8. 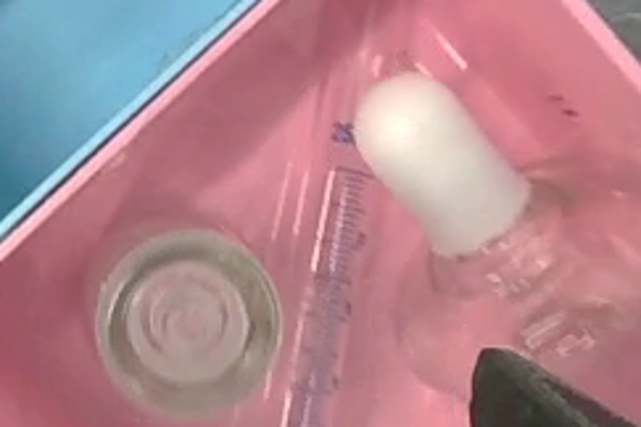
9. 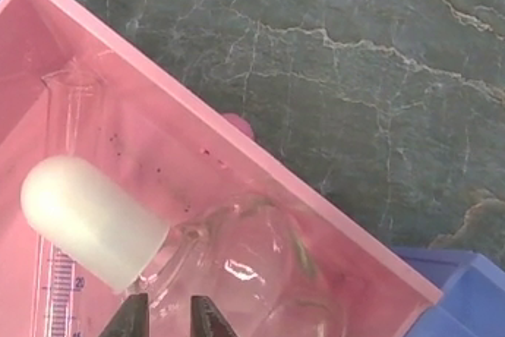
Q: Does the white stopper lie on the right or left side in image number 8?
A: Right.
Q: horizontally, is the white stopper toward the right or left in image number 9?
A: Left.
